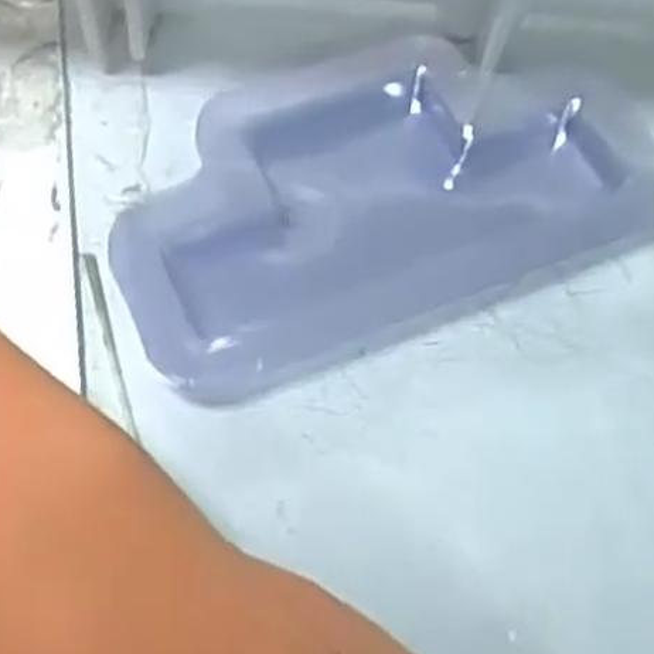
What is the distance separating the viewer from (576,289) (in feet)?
0.908

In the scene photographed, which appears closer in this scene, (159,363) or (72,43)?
(159,363)

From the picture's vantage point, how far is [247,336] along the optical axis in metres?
0.263

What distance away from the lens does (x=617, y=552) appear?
0.246m

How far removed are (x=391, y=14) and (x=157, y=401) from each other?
12.9cm

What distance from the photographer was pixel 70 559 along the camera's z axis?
18.7cm

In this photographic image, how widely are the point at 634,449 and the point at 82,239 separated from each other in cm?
14.4

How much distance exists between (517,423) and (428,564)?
0.134 feet

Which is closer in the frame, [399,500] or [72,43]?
[399,500]

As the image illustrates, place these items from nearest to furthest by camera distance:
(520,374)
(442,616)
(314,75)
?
1. (442,616)
2. (520,374)
3. (314,75)

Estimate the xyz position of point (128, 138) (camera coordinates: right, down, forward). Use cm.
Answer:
(-5.3, -5.1, 28.8)

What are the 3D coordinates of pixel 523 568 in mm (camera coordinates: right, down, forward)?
(44, 54, 245)

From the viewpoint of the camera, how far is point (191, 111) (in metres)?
0.288

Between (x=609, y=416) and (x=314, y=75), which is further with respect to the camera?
(x=314, y=75)

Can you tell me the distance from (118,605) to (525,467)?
10.8 cm

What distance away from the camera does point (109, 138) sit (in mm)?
288

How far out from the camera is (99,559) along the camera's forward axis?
19.0 cm

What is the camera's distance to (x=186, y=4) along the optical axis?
0.302m

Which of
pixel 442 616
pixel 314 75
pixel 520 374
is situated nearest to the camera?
pixel 442 616

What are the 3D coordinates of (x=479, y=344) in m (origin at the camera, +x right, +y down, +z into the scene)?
(0.038, 0.004, 0.270)

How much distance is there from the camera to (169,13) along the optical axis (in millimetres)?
305

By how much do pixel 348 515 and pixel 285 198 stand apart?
0.084 meters

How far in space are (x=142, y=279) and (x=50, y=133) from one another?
0.056m
